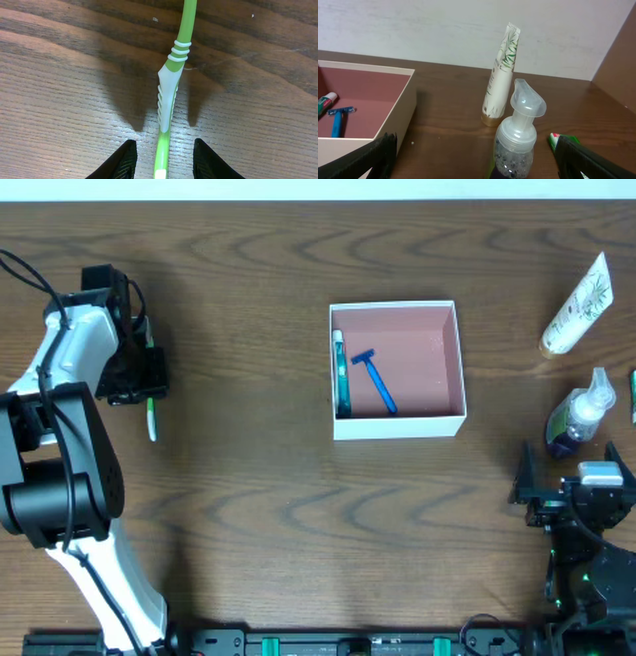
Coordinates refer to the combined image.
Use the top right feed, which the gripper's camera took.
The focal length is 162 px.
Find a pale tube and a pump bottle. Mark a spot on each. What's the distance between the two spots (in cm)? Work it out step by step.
Pale tube: at (500, 74), depth: about 28.9 cm
Pump bottle: at (517, 134), depth: about 16.6 cm
Difference across the image: about 7.2 cm
Depth difference = 28.9 - 16.6 = 12.3 cm
Straight-line distance = sqrt(difference across the image^2 + depth difference^2) = sqrt(7.2^2 + 12.3^2) = 14.3 cm
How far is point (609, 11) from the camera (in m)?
0.542
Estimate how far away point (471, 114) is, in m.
0.380
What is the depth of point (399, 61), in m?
0.572
